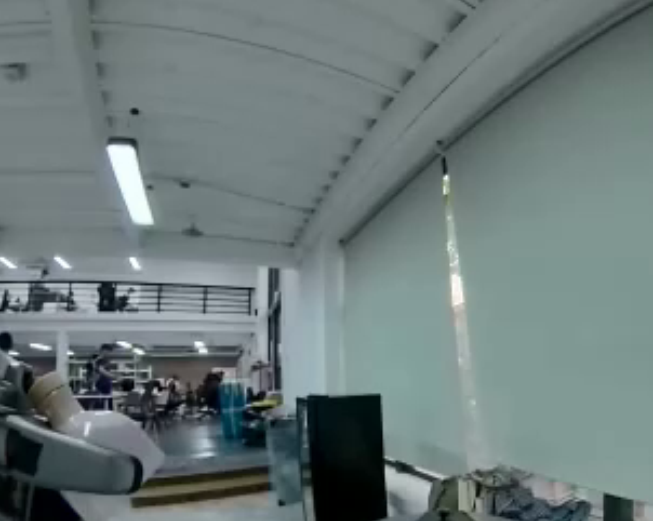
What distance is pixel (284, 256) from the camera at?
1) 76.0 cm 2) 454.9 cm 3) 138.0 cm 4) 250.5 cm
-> 2) 454.9 cm
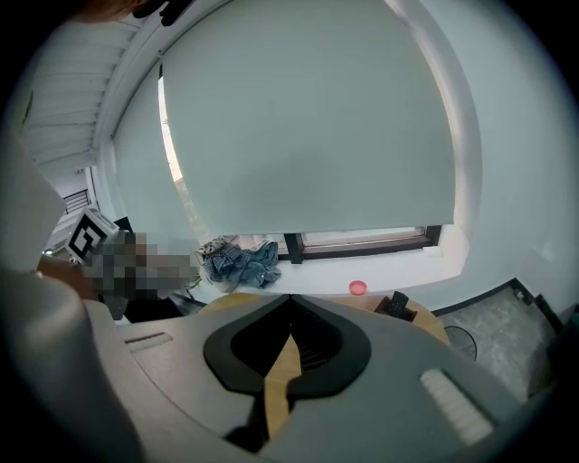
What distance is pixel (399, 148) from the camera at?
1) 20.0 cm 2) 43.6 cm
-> 2) 43.6 cm
